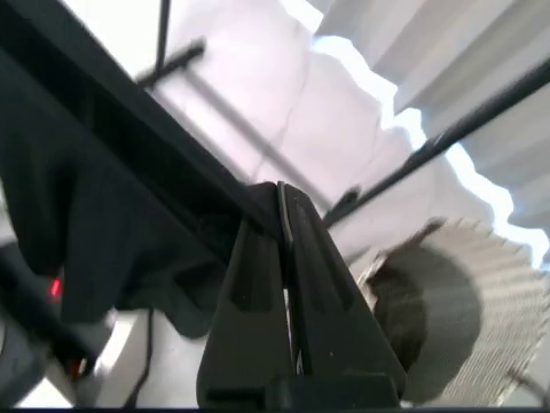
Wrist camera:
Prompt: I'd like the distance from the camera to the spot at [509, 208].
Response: Roughly 1.52 meters.

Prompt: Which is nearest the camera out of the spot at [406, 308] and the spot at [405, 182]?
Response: The spot at [406, 308].

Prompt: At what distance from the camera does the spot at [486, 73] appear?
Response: Roughly 1.27 meters.

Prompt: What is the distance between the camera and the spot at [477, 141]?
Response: Roughly 1.47 meters.

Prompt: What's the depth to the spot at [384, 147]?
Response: Roughly 1.41 meters.

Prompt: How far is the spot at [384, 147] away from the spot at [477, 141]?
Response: Roughly 0.37 meters.

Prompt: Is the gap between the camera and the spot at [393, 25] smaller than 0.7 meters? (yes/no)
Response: No.

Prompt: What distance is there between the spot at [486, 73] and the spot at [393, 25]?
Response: Roughly 0.37 meters.

